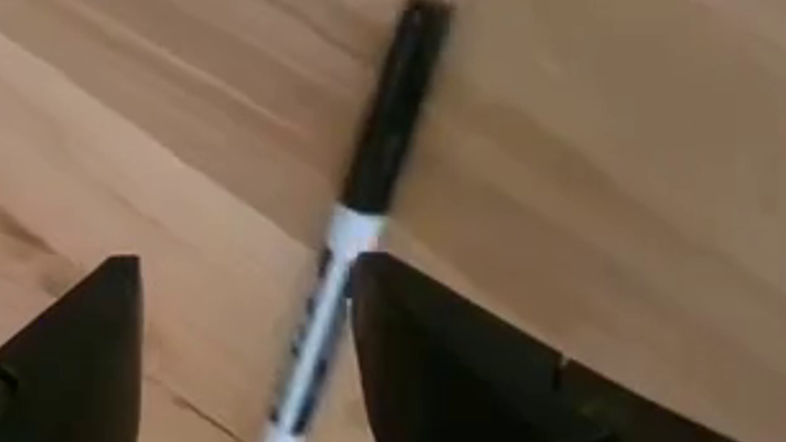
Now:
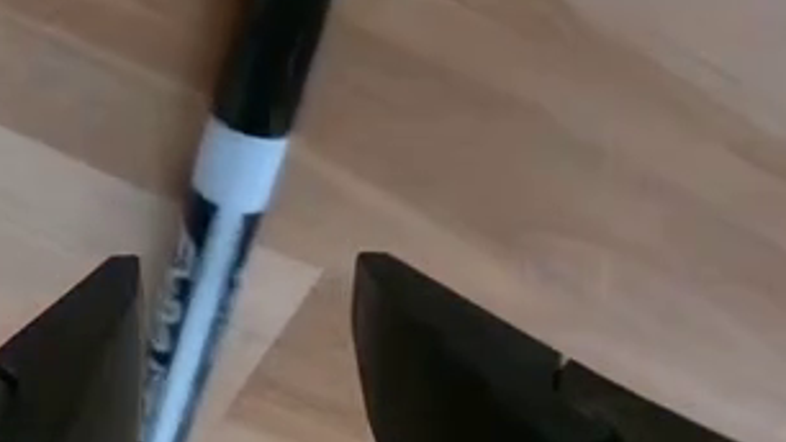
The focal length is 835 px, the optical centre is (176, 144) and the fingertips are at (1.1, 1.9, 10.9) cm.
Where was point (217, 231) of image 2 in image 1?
[332, 269]
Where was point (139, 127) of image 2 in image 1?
[298, 201]
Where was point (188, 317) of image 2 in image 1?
[312, 325]
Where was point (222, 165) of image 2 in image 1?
[339, 229]
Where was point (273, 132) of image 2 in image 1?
[368, 210]
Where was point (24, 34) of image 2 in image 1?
[245, 141]
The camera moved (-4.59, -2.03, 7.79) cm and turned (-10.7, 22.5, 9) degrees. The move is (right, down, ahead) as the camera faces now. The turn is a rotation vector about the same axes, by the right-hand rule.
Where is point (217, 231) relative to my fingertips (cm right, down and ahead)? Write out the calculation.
In image 1: (332, 269)
Lens distortion: small
With the camera's turn undone = (332, 269) rotated by (10.7, -22.5, -9) degrees = (6, 111)
Parallax in x = 6 − 217 = -211 px
Pixels from centre = 6 − 176 = -170 px
Depth = (focal length × move right − pixels from centre × move ahead) / parallax = (835 × (-4.59) − (-170) × 7.79) / (-211) = (-3832.65 − (-1324.3)) / (-211) = -2508.35 / (-211) = 11.9 cm
Right of the camera = (x − centre x) × depth / focal length = (217 − 176) × 11.9 / 835 = 0.6 cm
Down from the camera = (y − centre y) × depth / focal length = (231 − 144) × 11.9 / 835 = 1.2 cm
From the fingertips = (right, down, depth) − fingertips = (0.6, 1.2, 11.9) − (1.1, 1.9, 10.9) = (-0.5, -0.7, 1.0) cm
Between the fingers? maybe
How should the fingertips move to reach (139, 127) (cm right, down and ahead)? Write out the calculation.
In image 1: (298, 201)
Lens distortion: small
With the camera's turn undone = (298, 201) rotated by (10.7, -22.5, -9) degrees = (-40, 49)
Parallax in x = -40 − 139 = -179 px
Pixels from centre = -40 − 176 = -216 px
Depth = (focal length × move right − pixels from centre × move ahead) / parallax = (835 × (-4.59) − (-216) × 7.79) / (-179) = (-3832.65 − (-1682.64)) / (-179) = -2150.01 / (-179) = 12.0 cm
Right of the camera = (x − centre x) × depth / focal length = (139 − 176) × 12.0 / 835 = -0.5 cm
Down from the camera = (y − centre y) × depth / focal length = (127 − 144) × 12.0 / 835 = -0.2 cm
From the fingertips = (right, down, depth) − fingertips = (-0.5, -0.2, 12.0) − (1.1, 1.9, 10.9) = (-1.6, -2.1, 1.1) cm
Between the fingers? no
